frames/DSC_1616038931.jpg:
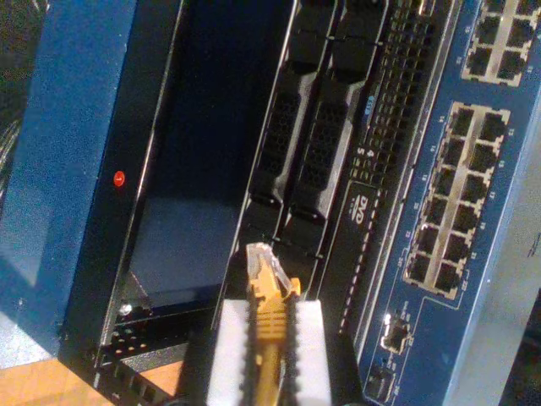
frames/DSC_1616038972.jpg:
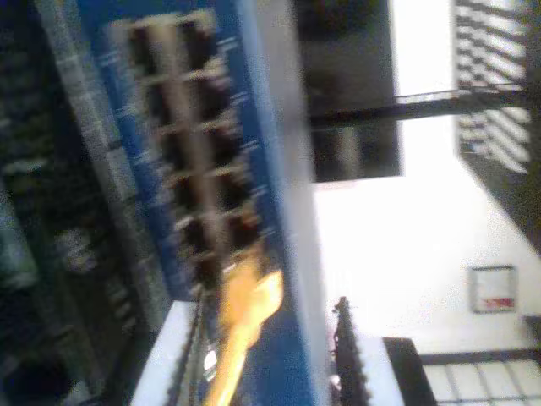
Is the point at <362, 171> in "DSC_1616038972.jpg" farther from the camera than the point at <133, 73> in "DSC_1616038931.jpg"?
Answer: Yes.
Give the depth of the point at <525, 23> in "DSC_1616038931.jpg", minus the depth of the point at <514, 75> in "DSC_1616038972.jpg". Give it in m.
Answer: -0.153
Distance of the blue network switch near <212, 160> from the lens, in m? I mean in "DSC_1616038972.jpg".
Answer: 0.148
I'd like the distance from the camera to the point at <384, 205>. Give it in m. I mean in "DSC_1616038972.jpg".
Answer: 3.865
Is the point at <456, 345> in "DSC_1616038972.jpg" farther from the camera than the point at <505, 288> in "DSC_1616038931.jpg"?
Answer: Yes.
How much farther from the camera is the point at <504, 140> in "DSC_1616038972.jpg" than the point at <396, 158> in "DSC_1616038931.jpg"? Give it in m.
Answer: 0.185
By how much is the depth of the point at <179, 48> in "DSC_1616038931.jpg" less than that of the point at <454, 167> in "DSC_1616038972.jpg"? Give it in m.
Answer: 3.363
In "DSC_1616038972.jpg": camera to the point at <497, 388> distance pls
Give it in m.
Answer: 4.148
